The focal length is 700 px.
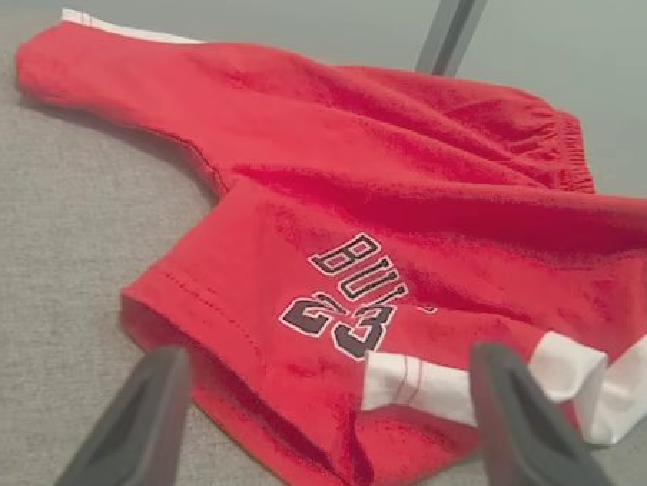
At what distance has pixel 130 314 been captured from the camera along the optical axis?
0.742 feet

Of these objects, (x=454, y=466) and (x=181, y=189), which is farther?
(x=181, y=189)

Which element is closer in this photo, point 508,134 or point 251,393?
point 251,393

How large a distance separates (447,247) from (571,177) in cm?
12.4

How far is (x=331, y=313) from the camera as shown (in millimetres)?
246

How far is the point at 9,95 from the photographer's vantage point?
1.073ft

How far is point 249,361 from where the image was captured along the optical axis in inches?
8.28

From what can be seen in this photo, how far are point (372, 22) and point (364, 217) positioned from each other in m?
0.638

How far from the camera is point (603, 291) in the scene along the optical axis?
0.289 metres

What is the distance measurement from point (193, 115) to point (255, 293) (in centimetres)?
14.1

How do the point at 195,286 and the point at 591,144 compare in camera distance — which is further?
the point at 591,144

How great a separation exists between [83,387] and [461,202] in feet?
0.538

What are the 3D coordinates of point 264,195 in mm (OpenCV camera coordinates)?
(-21, -17, 263)

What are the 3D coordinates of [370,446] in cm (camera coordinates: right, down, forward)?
(1.4, 6.1, 20.7)

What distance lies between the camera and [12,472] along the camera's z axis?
181mm

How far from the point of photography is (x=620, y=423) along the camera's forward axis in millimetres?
259

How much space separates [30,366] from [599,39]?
0.985 m

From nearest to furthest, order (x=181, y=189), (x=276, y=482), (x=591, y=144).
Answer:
(x=276, y=482)
(x=181, y=189)
(x=591, y=144)

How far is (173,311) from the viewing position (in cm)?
21.5

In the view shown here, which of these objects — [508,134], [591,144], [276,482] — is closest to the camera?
[276,482]

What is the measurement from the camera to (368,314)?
246 mm

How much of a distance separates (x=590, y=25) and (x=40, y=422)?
0.976m

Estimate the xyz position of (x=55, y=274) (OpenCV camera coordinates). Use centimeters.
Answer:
(-9.0, 1.1, 23.9)
